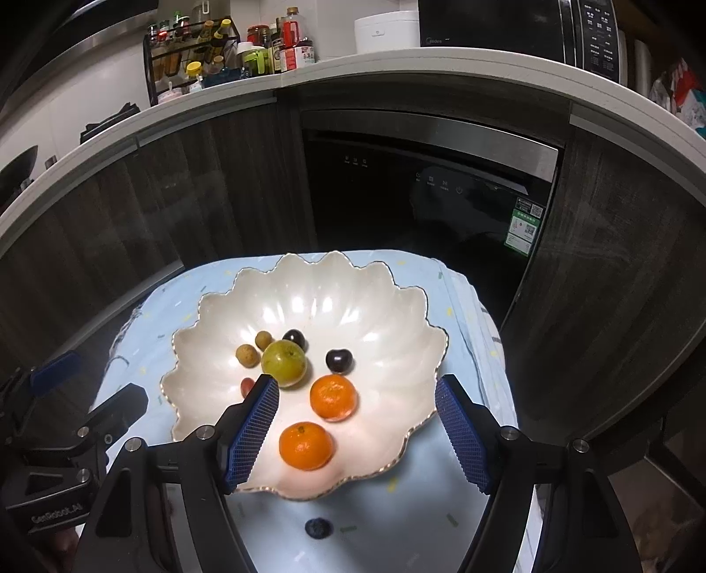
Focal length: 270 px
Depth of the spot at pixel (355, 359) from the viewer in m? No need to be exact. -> 0.30 metres
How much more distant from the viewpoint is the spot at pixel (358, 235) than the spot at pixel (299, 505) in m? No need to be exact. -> 0.48 metres
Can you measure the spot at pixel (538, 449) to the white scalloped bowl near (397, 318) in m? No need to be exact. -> 0.23 metres
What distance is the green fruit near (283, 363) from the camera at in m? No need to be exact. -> 0.25 metres
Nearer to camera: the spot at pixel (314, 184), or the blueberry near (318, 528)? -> the blueberry near (318, 528)
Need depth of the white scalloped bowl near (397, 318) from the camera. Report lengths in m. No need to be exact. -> 0.29 metres
